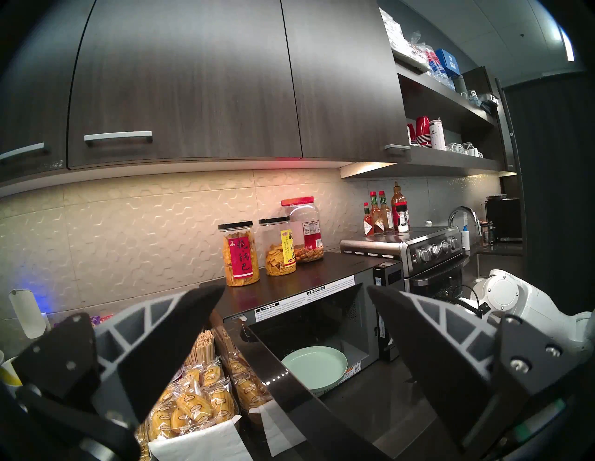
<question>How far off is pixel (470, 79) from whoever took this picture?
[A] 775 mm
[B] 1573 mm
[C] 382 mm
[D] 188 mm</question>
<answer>[B] 1573 mm</answer>
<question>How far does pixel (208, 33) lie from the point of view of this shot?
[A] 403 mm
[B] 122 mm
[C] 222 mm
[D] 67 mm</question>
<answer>[A] 403 mm</answer>
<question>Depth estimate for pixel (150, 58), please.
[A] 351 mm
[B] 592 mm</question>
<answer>[A] 351 mm</answer>
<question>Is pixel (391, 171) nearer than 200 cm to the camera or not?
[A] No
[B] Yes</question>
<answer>[B] Yes</answer>
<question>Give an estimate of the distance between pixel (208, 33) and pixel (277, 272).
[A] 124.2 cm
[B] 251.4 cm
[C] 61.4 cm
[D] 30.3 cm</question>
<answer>[C] 61.4 cm</answer>
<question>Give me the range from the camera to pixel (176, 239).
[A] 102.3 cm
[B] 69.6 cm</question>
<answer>[B] 69.6 cm</answer>
